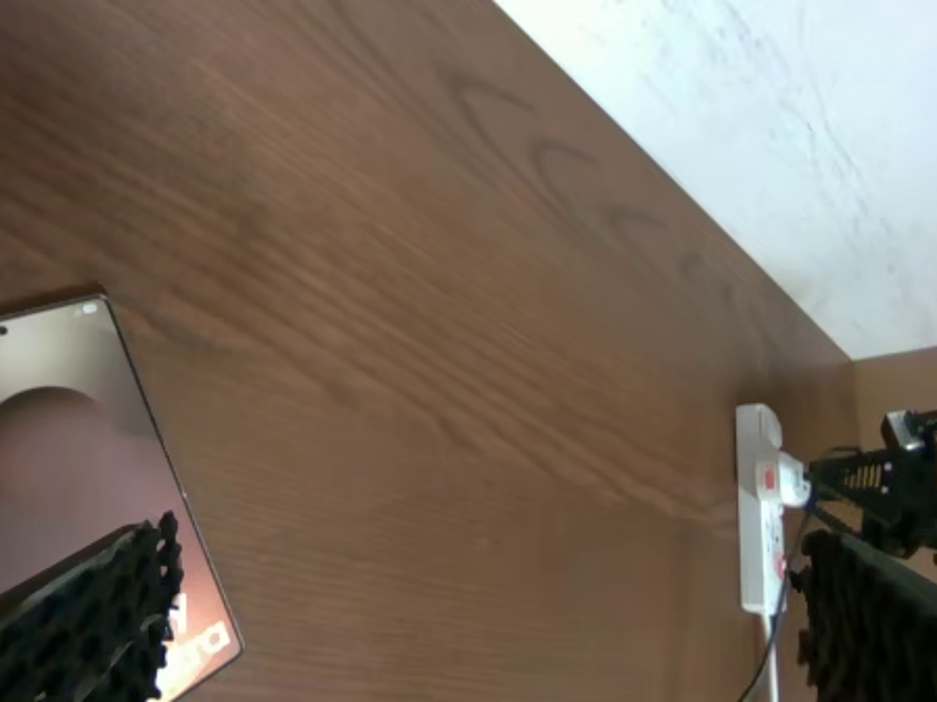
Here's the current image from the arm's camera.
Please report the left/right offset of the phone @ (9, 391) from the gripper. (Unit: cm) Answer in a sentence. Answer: The side offset from the fingertips to the phone @ (9, 391) works out to 18.0 centimetres left.
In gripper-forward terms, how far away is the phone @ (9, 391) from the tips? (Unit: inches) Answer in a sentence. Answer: Looking down the gripper's axis, the fingertips are behind the phone @ (9, 391) by 5.4 inches.
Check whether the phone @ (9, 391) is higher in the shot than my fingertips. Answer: Yes.
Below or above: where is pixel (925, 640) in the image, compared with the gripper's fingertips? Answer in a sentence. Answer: In the image, pixel (925, 640) is below the gripper's fingertips.
